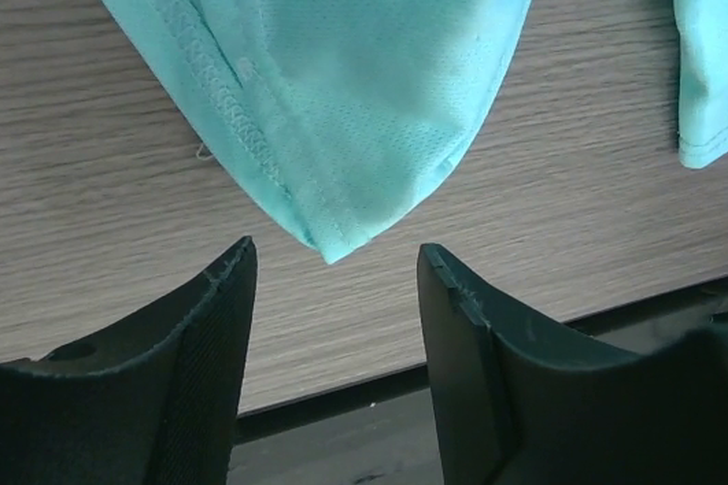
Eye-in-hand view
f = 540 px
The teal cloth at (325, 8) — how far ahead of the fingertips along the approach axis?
3.9 cm
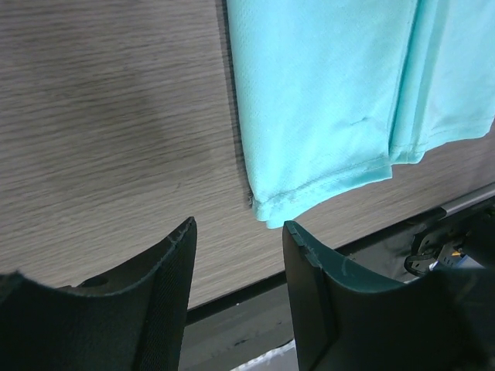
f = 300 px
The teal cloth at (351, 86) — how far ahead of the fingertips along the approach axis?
8.4 cm
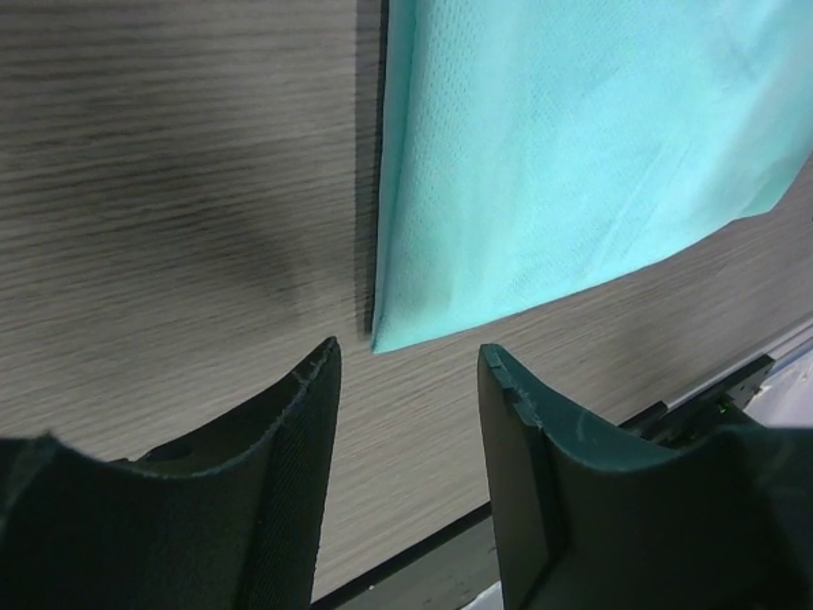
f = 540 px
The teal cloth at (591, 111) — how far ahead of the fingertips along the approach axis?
6.0 cm
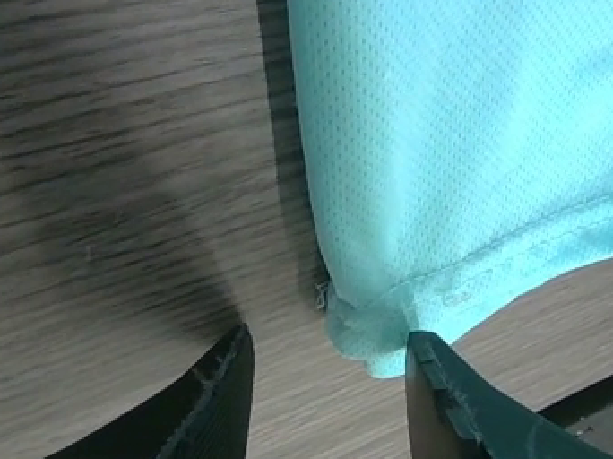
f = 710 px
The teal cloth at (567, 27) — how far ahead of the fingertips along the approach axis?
3.7 cm
